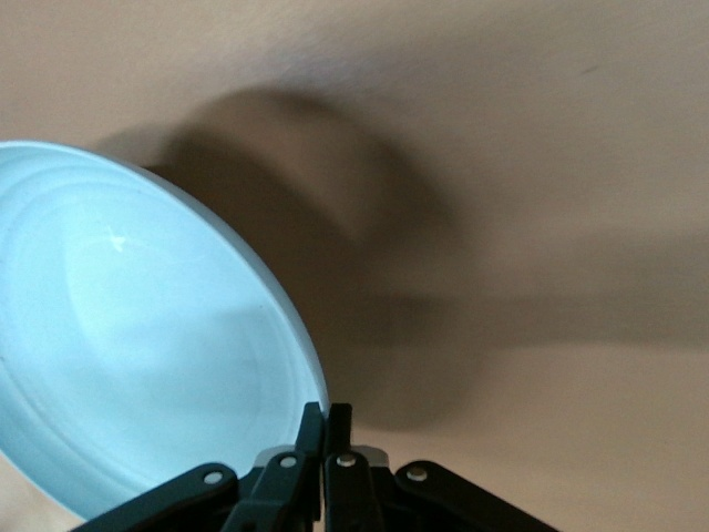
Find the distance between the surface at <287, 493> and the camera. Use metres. 0.10 metres
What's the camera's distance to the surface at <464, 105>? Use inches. 6 inches
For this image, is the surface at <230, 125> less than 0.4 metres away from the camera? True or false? true
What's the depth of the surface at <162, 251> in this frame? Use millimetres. 174 millimetres
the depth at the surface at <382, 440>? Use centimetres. 27 centimetres
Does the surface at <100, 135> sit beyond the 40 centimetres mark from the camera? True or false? false
